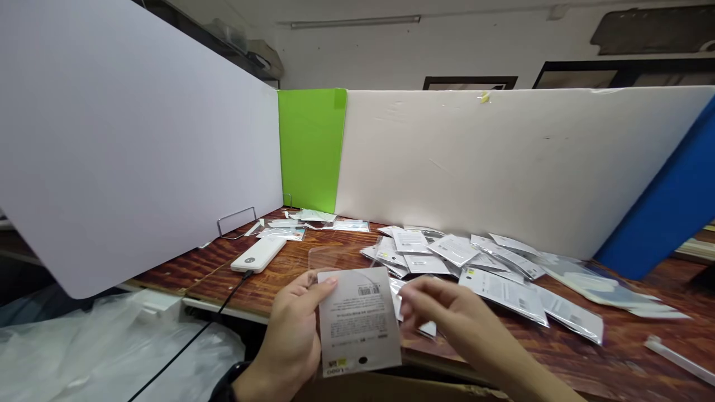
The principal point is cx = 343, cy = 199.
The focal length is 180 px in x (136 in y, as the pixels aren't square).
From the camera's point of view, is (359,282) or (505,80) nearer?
(359,282)

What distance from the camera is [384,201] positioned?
66.9 cm

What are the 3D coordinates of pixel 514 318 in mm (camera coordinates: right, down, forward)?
(312, 287, 321)

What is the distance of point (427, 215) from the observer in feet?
2.115

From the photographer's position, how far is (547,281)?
437 millimetres

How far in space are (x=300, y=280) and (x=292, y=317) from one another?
5.2cm

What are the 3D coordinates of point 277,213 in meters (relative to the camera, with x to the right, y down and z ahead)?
(-0.284, 0.078, 0.752)

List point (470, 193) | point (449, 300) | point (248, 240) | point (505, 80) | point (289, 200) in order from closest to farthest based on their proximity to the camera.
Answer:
point (449, 300) → point (248, 240) → point (470, 193) → point (289, 200) → point (505, 80)

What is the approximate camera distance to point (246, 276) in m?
0.357

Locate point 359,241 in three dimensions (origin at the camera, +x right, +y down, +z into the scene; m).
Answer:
(0.050, 0.173, 0.559)

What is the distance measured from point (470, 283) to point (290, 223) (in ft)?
1.771

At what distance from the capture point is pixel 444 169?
57.8cm

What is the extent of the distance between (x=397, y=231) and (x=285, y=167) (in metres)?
0.559

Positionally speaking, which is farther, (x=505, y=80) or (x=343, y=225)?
(x=505, y=80)

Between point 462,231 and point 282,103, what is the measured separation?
0.892 m

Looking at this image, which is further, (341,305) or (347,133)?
(347,133)

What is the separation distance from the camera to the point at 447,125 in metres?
0.537

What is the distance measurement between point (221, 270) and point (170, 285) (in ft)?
0.268

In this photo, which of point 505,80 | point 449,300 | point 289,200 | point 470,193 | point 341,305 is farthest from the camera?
point 505,80

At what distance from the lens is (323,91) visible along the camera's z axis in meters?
0.576

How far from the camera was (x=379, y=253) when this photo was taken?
444mm

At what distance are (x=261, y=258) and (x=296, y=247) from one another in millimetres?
109

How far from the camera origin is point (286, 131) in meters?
0.680
